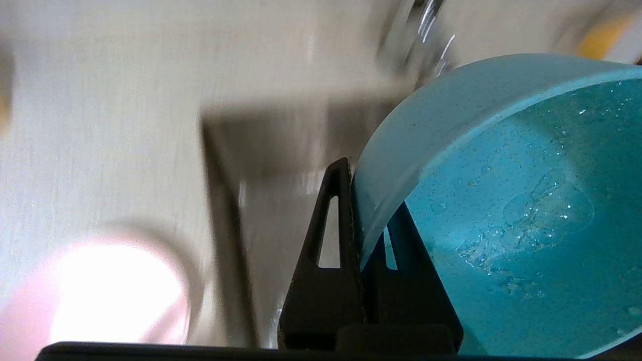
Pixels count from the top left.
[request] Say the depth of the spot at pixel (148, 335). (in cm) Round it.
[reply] 29 cm
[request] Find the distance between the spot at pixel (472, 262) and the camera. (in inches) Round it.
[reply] 7 in
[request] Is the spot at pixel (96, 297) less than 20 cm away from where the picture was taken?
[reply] no
